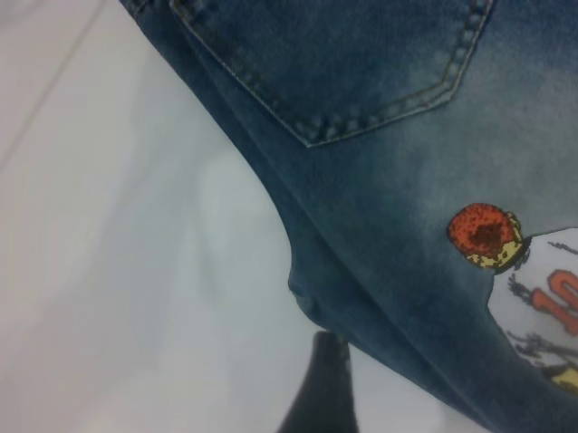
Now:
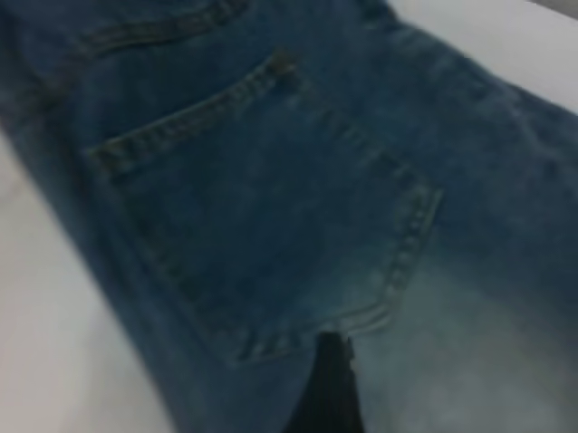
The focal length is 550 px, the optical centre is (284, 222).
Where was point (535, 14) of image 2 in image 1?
out of view
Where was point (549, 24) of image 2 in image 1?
out of view
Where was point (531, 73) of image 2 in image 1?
out of view
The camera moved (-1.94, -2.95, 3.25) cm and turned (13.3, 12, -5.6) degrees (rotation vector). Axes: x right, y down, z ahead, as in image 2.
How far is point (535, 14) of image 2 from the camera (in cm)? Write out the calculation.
Match in image 1: out of view, so can't triangulate
Depth by eye ≈ 33.6 cm
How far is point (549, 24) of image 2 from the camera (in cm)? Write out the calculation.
Match in image 1: out of view, so can't triangulate
Depth by eye ≈ 33.2 cm
